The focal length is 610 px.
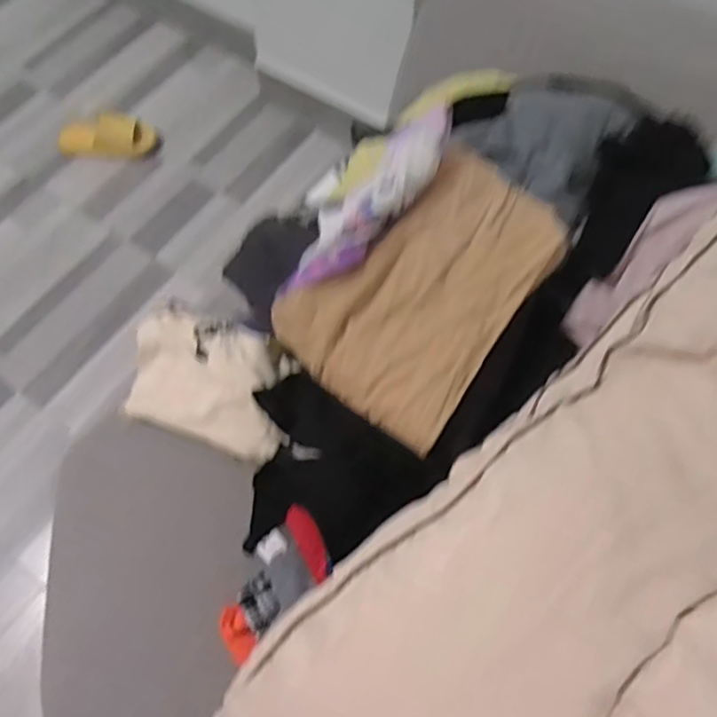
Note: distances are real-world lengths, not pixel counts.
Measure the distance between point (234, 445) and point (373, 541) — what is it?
32.4 cm

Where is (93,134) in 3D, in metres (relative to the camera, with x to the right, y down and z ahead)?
(-0.676, -0.572, 1.570)

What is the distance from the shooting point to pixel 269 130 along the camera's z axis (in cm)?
154.2

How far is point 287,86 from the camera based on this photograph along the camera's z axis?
157.0 cm

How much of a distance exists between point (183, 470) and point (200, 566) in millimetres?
110

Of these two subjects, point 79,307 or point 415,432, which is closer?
point 415,432

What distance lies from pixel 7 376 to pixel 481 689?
44.63 inches

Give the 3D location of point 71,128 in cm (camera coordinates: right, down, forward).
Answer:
(-72.7, -58.3, 155.7)

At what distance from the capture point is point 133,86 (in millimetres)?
1677

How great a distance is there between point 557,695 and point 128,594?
50.4 centimetres

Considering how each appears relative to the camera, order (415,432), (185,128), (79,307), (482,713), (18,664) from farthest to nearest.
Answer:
(185,128) > (79,307) > (18,664) > (415,432) > (482,713)

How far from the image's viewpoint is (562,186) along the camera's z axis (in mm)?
674

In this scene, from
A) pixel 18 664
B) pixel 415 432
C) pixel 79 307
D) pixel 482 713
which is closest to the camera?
pixel 482 713

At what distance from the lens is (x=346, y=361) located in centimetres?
53.7

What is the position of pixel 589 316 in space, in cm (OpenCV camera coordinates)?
(23.7, -4.3, 63.0)

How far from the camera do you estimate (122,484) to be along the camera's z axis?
0.727 m

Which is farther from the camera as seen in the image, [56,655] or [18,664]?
[18,664]

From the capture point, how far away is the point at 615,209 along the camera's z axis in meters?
0.641

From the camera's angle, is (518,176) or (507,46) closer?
(518,176)

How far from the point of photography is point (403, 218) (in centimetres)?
57.3

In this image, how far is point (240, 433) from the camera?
0.698m

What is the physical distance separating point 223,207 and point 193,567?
940mm

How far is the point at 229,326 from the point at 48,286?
2.530 feet
